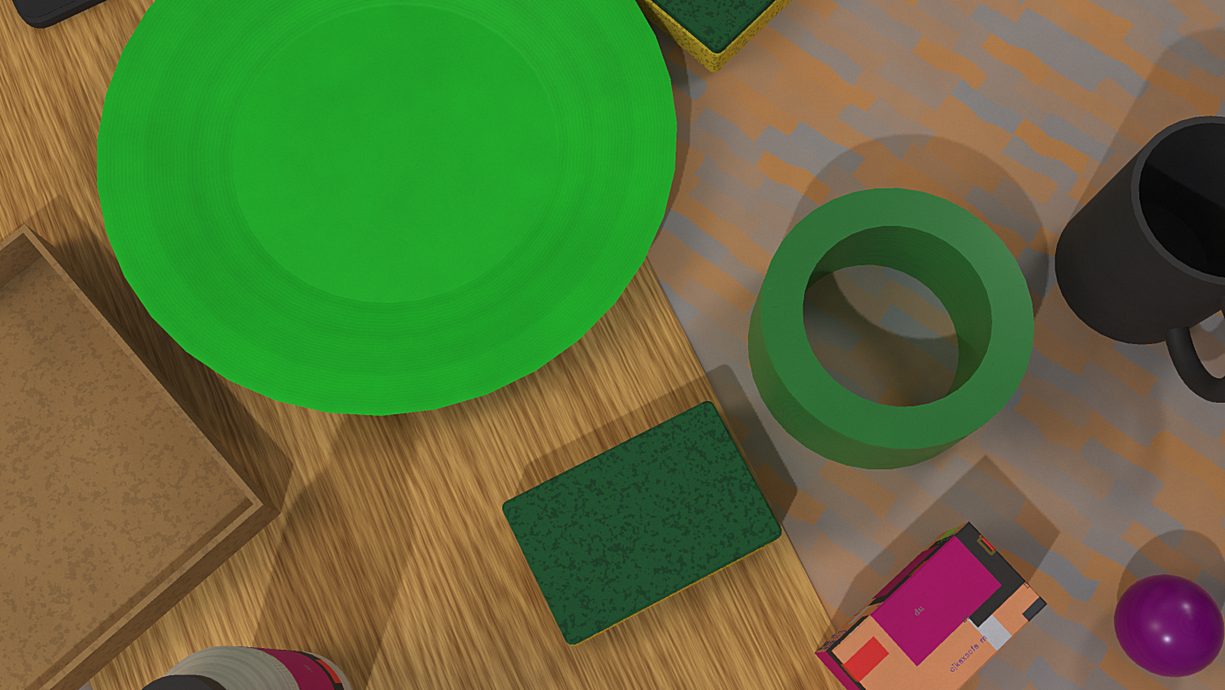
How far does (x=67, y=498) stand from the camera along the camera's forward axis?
0.501 m

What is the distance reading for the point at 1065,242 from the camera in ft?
1.716

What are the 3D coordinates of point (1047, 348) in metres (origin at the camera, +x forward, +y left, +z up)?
(0.522, -0.192, -0.002)

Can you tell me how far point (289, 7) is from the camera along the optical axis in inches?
21.95

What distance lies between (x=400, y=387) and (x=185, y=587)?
119mm

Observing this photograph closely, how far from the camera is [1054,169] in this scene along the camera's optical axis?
0.545 m

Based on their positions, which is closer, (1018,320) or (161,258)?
(1018,320)

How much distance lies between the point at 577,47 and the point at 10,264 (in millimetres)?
269

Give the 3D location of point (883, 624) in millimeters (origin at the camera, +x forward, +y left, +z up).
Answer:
(448, -102, -106)

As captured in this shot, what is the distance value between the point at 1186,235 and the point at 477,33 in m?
0.336

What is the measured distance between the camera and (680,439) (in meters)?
0.484

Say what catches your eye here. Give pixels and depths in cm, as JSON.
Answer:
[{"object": "box", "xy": [934, 619], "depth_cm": 44.9}, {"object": "sponge", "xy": [640, 523], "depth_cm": 47.5}]

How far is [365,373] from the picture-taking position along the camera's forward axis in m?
0.502

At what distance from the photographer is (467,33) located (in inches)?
21.99

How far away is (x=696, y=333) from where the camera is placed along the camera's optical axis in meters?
0.524

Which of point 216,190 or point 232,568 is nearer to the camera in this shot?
point 232,568

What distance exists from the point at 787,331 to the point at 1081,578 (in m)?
0.164
